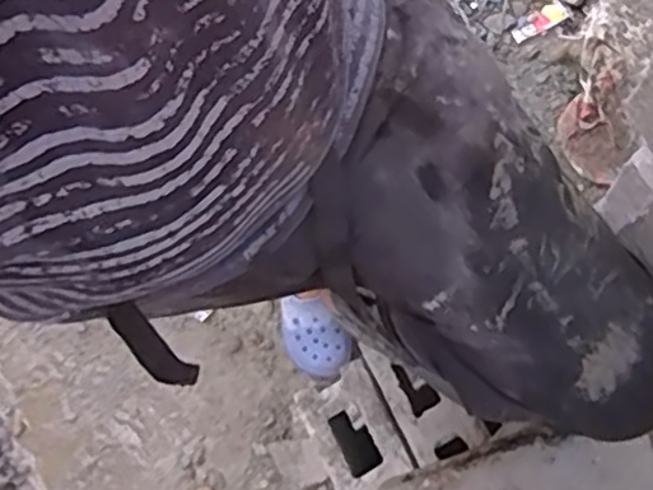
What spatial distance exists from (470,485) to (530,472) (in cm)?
5.8

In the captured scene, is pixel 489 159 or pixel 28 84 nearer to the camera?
pixel 28 84

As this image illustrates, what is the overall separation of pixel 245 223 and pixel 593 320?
0.826 ft

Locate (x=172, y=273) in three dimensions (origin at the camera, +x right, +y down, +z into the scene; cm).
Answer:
(-7.8, 1.1, 42.2)

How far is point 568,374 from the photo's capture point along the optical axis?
52.3 centimetres

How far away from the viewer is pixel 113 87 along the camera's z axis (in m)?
0.27

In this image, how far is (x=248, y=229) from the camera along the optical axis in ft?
1.46

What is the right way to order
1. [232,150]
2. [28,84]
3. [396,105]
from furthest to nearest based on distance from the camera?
[396,105] → [232,150] → [28,84]

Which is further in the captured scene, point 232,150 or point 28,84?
point 232,150

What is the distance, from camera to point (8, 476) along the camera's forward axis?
1.47 metres

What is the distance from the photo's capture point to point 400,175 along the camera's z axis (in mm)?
516

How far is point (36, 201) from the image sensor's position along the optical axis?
0.34 meters

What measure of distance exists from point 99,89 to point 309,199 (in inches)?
10.32

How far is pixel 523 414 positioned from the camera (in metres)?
0.60

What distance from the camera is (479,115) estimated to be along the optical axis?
50.7cm

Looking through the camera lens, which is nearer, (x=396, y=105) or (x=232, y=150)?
(x=232, y=150)

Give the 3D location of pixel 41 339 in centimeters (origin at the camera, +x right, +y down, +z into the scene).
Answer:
(-49.6, 15.0, 150.2)

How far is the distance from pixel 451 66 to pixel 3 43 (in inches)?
12.43

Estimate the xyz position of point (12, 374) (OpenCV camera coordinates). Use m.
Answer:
(-0.541, 0.210, 1.510)

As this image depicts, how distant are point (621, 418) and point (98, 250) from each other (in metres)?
0.37

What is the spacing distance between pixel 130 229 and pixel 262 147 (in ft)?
0.23

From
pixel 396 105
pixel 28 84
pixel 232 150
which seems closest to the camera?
pixel 28 84

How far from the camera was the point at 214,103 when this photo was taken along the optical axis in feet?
1.04
